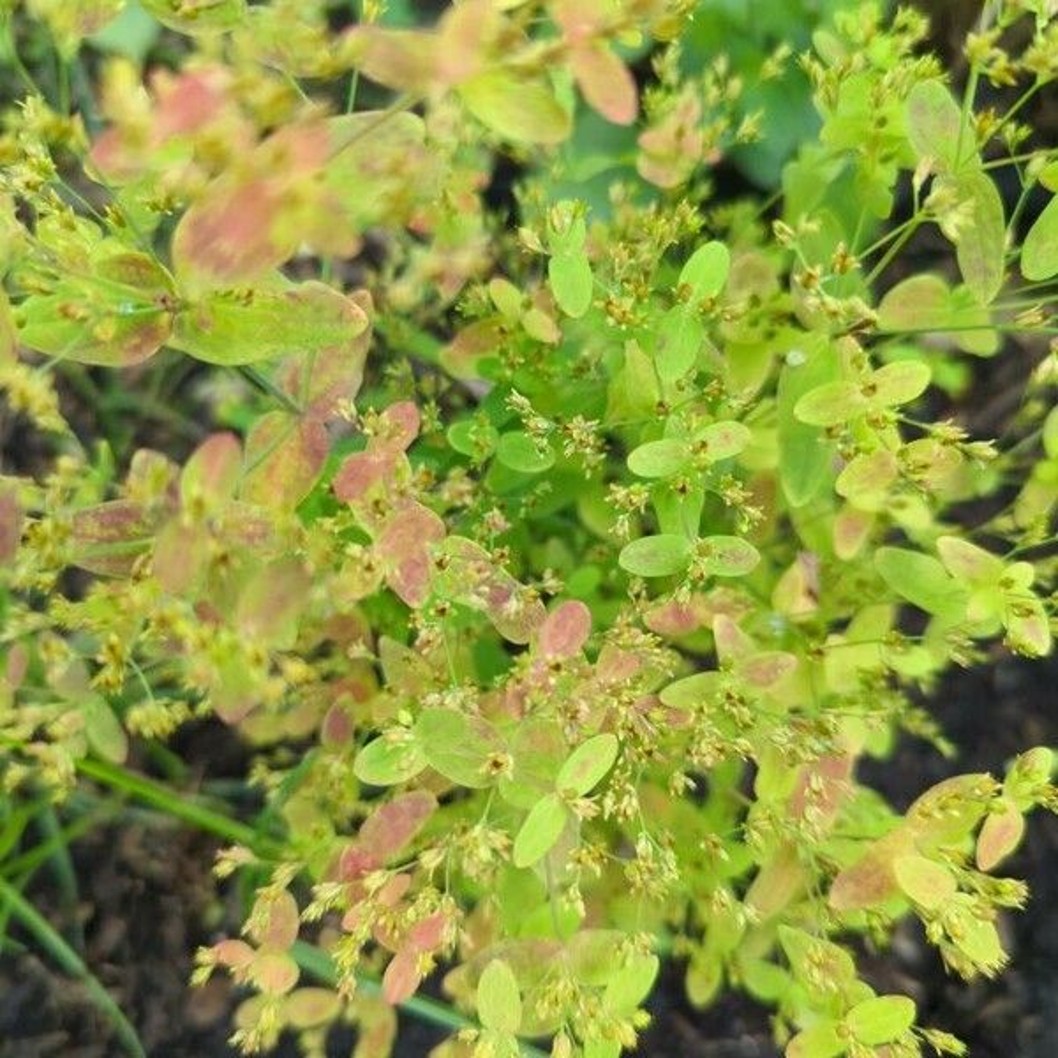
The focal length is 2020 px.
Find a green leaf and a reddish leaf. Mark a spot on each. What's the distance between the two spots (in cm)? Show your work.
Green leaf: pixel (267, 323), depth ≈ 29.0 cm
Reddish leaf: pixel (409, 551), depth ≈ 30.5 cm
Gap across the image ≈ 3.8 cm
Depth gap = 30.5 − 29.0 = 1.5 cm
Total distance = √(gap across the image² + depth gap²) = √(3.8² + 1.5²) = 4.1 cm
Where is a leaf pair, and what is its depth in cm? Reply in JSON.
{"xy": [566, 789], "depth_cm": 30.7}
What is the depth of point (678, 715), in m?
0.338
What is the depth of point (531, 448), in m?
0.333
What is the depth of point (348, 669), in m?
0.391
